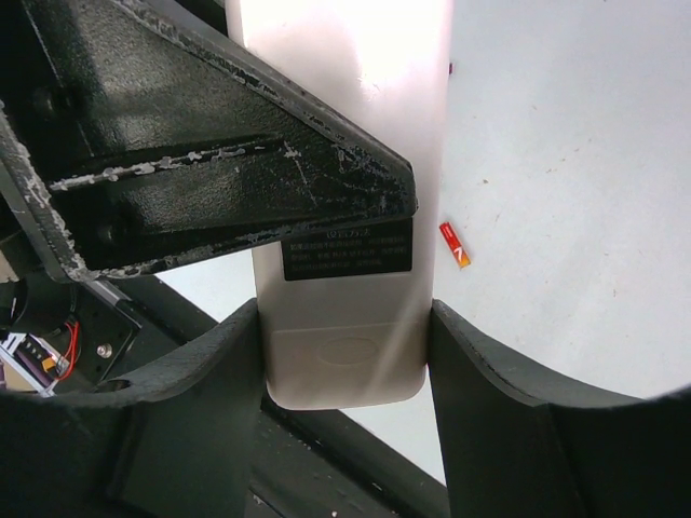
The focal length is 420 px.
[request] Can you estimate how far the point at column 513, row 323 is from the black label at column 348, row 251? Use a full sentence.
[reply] Measured point to point, the black label at column 348, row 251 and the point at column 513, row 323 are 28.6 cm apart.
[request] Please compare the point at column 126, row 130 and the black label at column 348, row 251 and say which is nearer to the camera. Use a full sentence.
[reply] Of the point at column 126, row 130 and the black label at column 348, row 251, the camera is closer to the point at column 126, row 130.
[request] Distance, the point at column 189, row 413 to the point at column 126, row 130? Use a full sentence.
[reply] The actual distance between the point at column 189, row 413 and the point at column 126, row 130 is close to 5.9 cm.
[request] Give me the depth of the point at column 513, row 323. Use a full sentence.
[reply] The point at column 513, row 323 has a depth from the camera of 35.8 cm.
